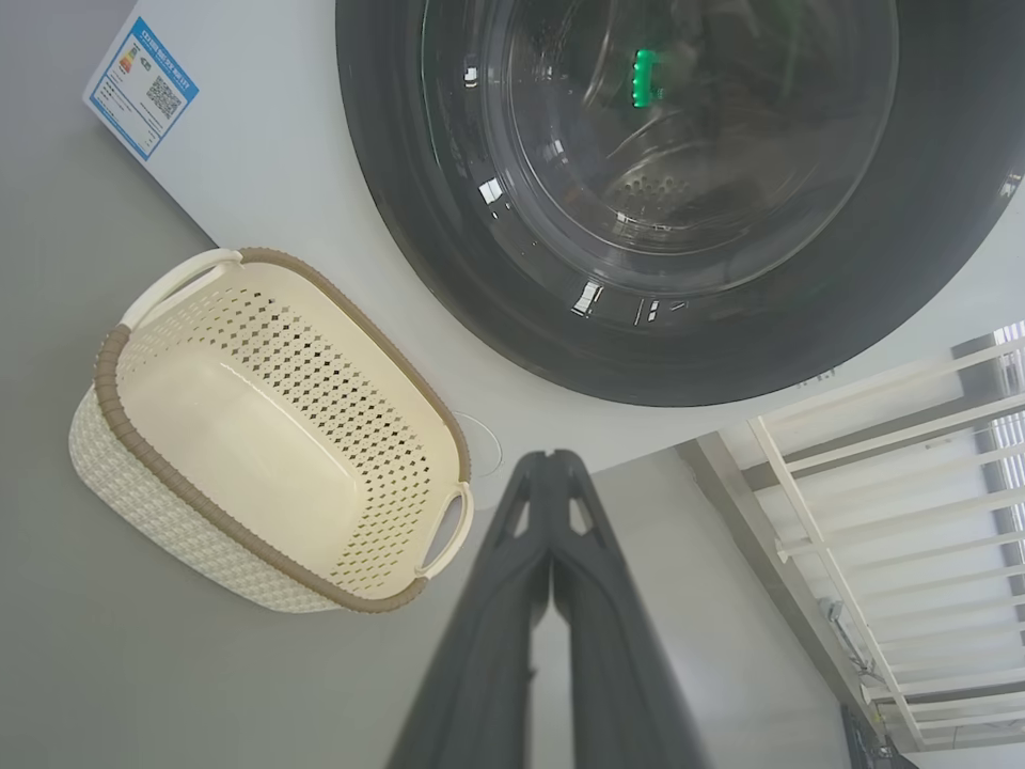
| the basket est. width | 11.1 inches |
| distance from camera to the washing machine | 17.4 inches |
